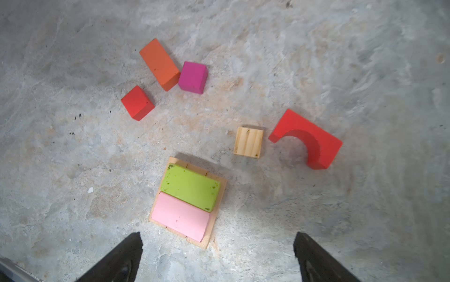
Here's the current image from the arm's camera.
Shove the pink brick at pixel column 194, row 72 away from the red block at pixel column 322, row 144: does it go right or left in this picture? Left.
Sweeping your gaze from the left side of the picture, which of the pink brick at pixel column 194, row 72 or the red block at pixel column 322, row 144 would you notice earlier? The pink brick.
